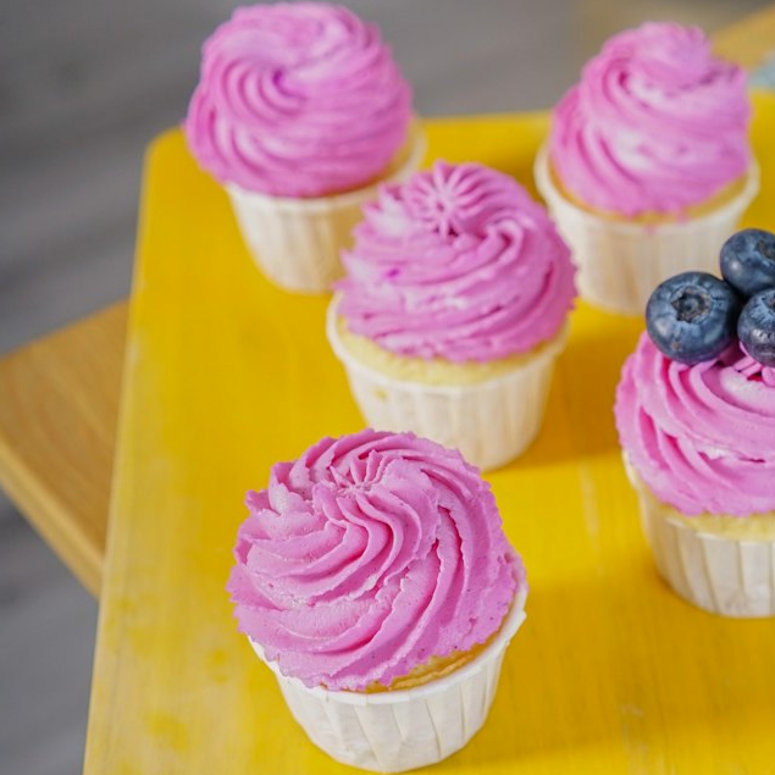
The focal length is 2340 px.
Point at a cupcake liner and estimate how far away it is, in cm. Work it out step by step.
Position in the image: (404, 709)
Edges: (311, 738), (496, 682)
Span in the image = sqrt((496 - 311)**2 + (738 - 682)**2) = 193 px
Actual span ~ 4.1 cm
Depth = focal length * actual span / span in the image = 2340 * 4.1 / 193 = 49.7 cm
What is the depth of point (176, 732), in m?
0.506
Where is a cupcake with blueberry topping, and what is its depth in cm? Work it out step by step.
Position in the image: (747, 432)
Edges: (743, 231), (749, 614)
Span in the image = sqrt((749 - 743)**2 + (614 - 231)**2) = 383 px
Actual span ~ 8.4 cm
Depth = focal length * actual span / span in the image = 2340 * 8.4 / 383 = 51.3 cm
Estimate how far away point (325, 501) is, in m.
0.479
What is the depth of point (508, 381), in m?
0.554
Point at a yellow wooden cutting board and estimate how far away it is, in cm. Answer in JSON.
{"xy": [590, 691], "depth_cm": 51.5}
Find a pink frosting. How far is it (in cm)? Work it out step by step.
Position in the image: (371, 560)
Edges: (228, 593), (499, 527)
Span in the image = sqrt((499 - 228)**2 + (593 - 527)**2) = 279 px
Actual span ~ 5.7 cm
Depth = focal length * actual span / span in the image = 2340 * 5.7 / 279 = 47.8 cm
